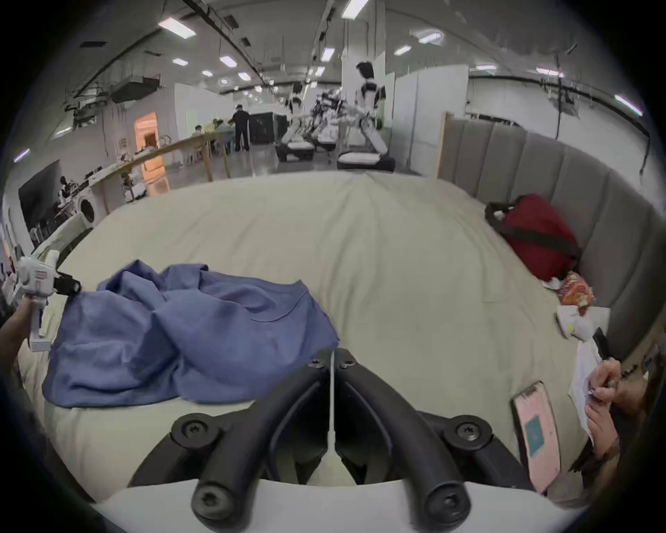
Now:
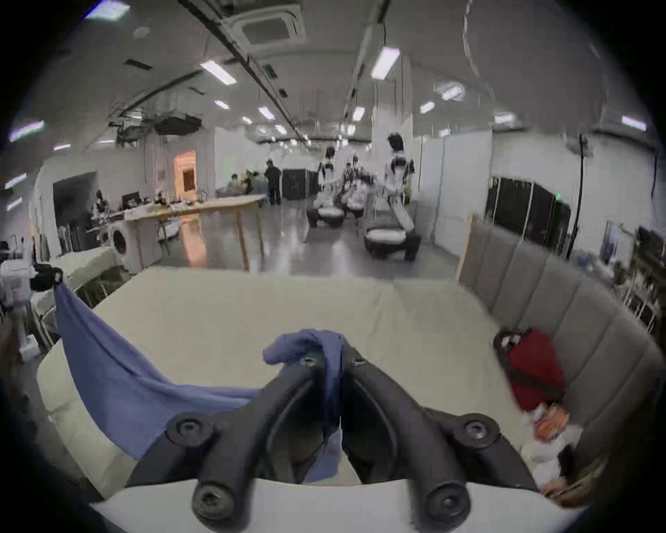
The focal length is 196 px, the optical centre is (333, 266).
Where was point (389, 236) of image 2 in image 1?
[363, 158]
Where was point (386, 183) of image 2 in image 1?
[357, 107]
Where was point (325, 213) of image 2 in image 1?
[294, 147]
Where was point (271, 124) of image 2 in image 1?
[234, 73]
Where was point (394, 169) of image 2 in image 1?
[365, 94]
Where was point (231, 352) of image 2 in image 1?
[186, 233]
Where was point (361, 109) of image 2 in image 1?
[330, 51]
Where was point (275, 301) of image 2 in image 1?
[238, 192]
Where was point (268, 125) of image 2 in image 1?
[230, 75]
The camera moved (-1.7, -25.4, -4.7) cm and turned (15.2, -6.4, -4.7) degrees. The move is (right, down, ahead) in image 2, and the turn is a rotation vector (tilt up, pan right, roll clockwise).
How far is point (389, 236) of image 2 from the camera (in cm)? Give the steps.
In image 1: (363, 158)
Lens distortion: too large to triangulate
Depth by eye ≈ 223.8 cm
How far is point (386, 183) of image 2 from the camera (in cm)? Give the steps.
In image 1: (357, 107)
Lens distortion: too large to triangulate
Depth by eye ≈ 197.2 cm
